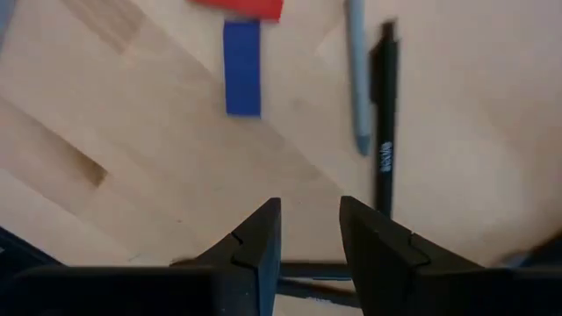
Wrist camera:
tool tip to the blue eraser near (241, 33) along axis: 68 mm
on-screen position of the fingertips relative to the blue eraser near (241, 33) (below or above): below
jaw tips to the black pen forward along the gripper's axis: 70 mm
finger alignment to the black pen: right 46 mm, up 56 mm
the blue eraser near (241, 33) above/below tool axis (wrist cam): up 65 mm
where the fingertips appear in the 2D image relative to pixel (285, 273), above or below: above
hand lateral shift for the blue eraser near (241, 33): left 32 mm
